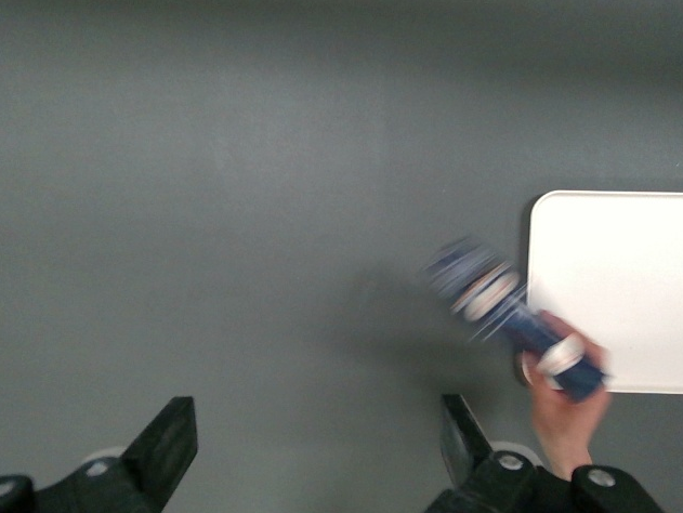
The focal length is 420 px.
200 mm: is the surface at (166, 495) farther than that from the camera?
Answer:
no
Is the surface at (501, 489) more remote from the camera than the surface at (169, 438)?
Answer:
no
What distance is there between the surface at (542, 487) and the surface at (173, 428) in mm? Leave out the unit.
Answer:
105
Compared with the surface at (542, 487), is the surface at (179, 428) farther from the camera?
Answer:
yes
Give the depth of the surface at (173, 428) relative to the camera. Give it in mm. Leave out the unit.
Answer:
130
